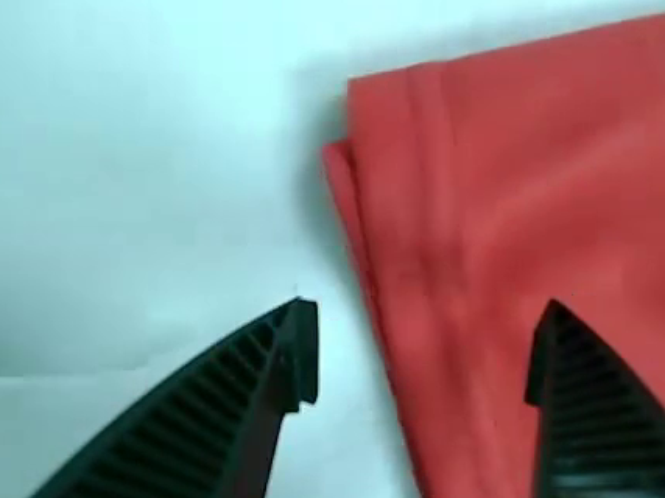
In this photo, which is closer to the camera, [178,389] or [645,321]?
[178,389]

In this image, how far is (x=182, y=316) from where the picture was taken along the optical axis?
0.538 ft

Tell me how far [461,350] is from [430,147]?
0.044 meters

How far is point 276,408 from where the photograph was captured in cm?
11.7

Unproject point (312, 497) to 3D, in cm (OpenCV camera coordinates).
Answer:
(-0.5, 5.9, 17.0)

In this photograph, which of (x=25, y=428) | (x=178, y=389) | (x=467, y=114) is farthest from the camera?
(x=25, y=428)

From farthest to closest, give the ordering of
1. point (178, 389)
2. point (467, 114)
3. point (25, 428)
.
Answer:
1. point (25, 428)
2. point (467, 114)
3. point (178, 389)

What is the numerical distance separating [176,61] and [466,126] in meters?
0.061

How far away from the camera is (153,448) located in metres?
0.093

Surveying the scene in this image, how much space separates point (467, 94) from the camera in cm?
13.8

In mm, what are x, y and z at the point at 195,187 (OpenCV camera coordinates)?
(-30, -13, 154)

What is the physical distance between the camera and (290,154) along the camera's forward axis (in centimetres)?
14.9

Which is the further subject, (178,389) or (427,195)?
(427,195)

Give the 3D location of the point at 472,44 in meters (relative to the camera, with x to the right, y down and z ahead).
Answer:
(0.028, -0.041, 0.139)

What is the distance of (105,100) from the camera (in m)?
0.150

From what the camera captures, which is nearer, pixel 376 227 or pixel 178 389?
pixel 178 389

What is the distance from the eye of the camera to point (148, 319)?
0.543 ft

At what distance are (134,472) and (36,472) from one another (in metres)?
0.103

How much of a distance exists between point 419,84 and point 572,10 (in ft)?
0.108

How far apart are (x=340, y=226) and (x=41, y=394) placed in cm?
8.3

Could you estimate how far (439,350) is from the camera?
0.489ft

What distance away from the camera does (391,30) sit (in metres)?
0.139
